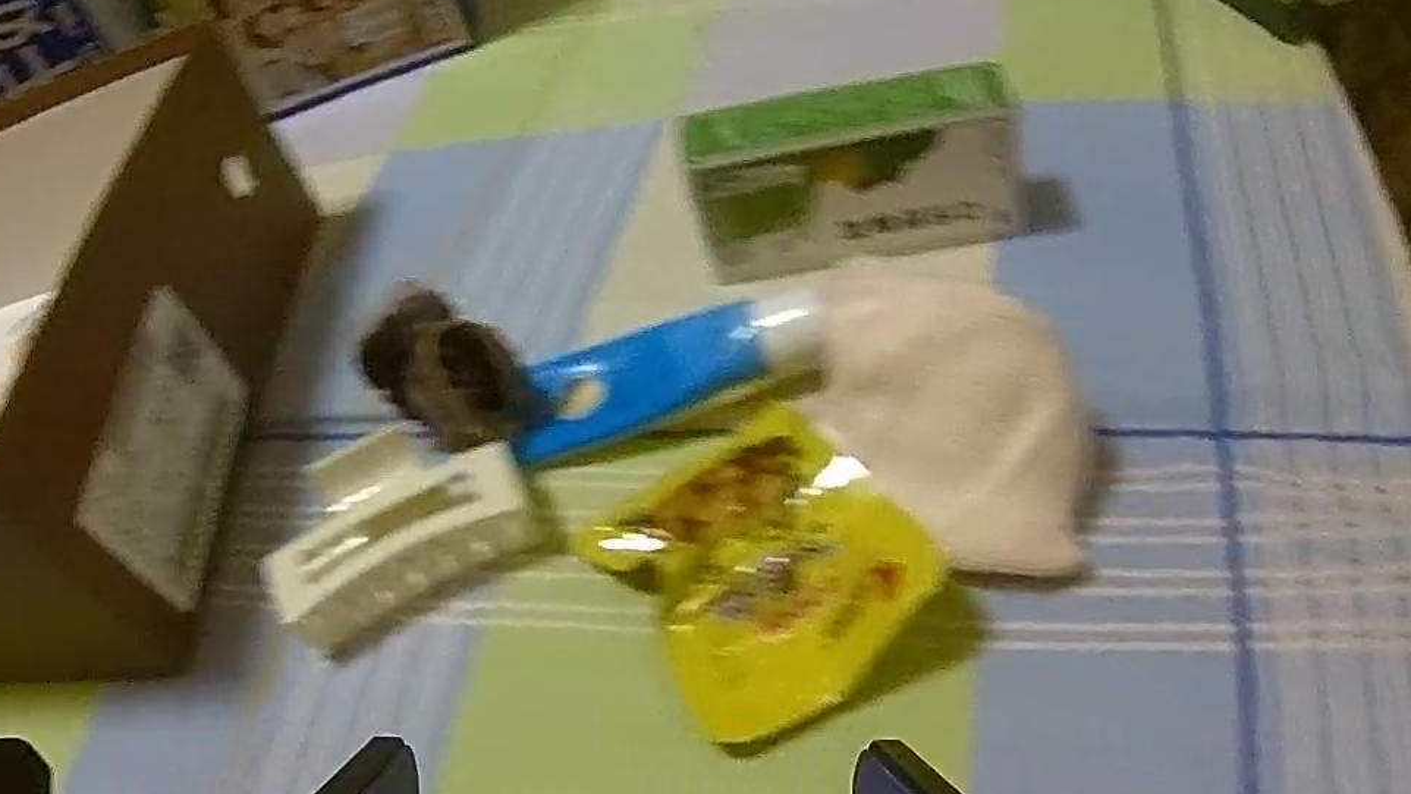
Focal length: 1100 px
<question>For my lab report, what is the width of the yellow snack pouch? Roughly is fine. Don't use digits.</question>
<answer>Seven centimetres</answer>
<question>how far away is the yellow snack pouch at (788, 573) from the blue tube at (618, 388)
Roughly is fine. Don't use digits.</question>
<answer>Ten centimetres</answer>
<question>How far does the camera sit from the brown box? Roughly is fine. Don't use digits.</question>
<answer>Thirty-five centimetres</answer>
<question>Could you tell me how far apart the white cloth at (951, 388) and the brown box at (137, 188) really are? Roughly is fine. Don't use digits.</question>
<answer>Twenty-eight centimetres</answer>
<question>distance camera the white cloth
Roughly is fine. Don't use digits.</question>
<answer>Twenty-nine centimetres</answer>
